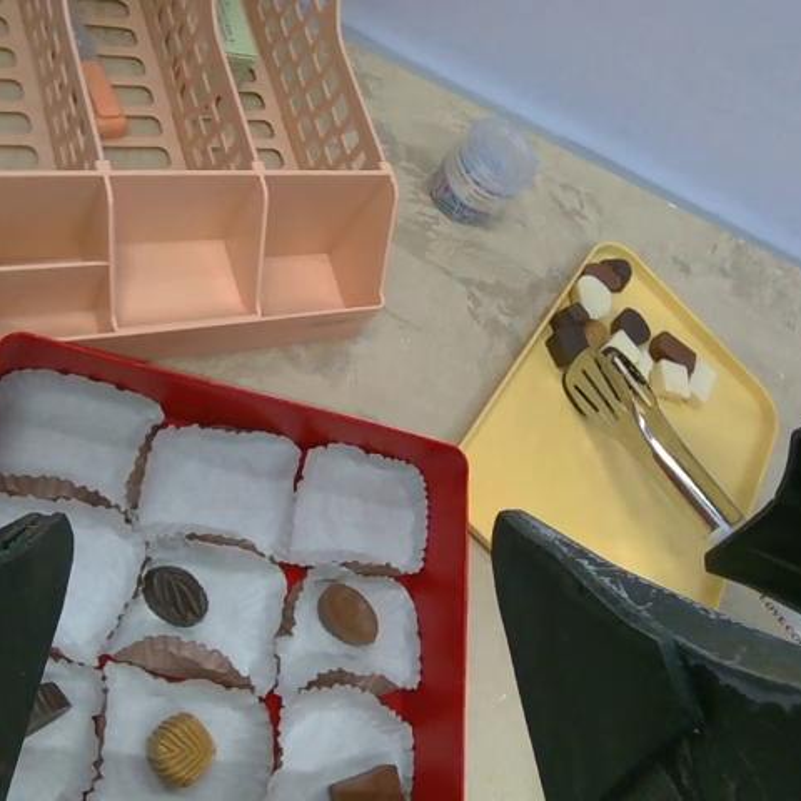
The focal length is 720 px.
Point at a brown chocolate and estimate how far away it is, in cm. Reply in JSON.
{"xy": [174, 596], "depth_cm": 35.2}
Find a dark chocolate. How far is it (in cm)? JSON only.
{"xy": [626, 321], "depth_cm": 55.2}
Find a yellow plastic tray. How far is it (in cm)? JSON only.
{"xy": [553, 468], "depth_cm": 49.4}
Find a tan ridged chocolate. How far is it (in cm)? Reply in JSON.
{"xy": [179, 741], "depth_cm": 32.6}
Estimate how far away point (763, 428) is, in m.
0.60
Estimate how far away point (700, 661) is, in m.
0.07
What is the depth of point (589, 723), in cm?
9.7
